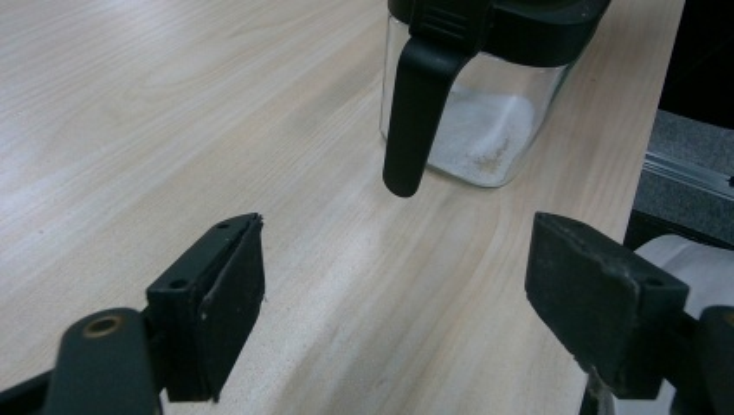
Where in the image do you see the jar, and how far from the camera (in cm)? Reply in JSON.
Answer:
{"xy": [485, 130], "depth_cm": 15.7}

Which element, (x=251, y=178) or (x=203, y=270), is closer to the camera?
(x=203, y=270)

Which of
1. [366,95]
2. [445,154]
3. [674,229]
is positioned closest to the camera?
[445,154]

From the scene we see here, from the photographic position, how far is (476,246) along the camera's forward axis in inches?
6.44

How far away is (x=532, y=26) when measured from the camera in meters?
0.115

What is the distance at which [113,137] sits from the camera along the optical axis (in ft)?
0.638

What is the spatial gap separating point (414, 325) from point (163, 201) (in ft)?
0.408

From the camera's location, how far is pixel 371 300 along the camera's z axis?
0.147m

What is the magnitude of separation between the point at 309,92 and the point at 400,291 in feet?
0.446

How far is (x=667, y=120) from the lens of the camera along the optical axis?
104.6 cm

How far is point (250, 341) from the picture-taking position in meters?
0.136

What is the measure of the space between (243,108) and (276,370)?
0.146m

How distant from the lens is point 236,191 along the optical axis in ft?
0.581

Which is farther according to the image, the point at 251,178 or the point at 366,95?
the point at 366,95

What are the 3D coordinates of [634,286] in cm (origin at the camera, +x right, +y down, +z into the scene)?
(4.8, 1.4, 6.6)

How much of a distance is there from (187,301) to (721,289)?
0.322 meters

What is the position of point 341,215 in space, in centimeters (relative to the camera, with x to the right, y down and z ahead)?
(-1.1, 0.4, 17.2)

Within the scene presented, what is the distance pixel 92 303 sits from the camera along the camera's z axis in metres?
0.141
